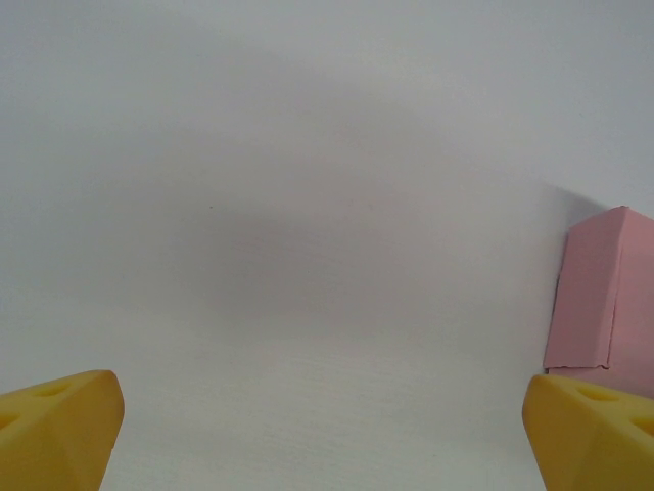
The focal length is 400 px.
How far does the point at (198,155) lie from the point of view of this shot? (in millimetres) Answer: 244 mm
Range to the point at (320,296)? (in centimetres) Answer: 23.1 cm
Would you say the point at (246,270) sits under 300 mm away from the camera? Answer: yes
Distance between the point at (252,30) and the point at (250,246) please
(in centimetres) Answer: 16.0 cm
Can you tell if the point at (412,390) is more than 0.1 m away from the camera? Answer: yes
